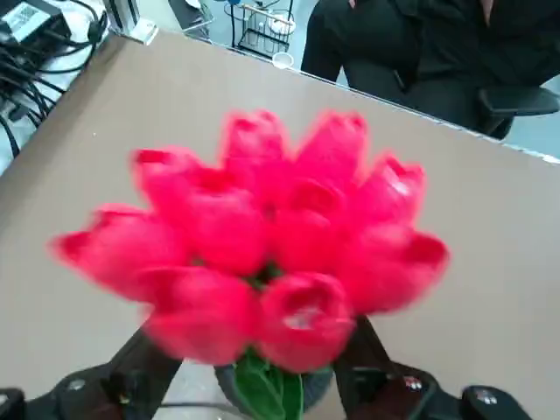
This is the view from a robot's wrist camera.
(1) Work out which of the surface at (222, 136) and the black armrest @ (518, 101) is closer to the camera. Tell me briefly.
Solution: Pretty sure it's the surface at (222, 136).
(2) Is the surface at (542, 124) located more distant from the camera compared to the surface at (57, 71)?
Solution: Yes
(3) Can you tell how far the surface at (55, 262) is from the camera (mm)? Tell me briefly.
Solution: I'd estimate 431 millimetres.
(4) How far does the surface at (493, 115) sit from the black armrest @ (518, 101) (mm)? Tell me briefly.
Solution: About 75 millimetres.
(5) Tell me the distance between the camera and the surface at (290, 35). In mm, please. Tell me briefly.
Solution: Roughly 1596 millimetres from the viewpoint.
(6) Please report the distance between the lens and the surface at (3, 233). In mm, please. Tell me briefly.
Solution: Somewhere near 436 millimetres.
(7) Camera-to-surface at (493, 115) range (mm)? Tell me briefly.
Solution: I'd estimate 722 millimetres.
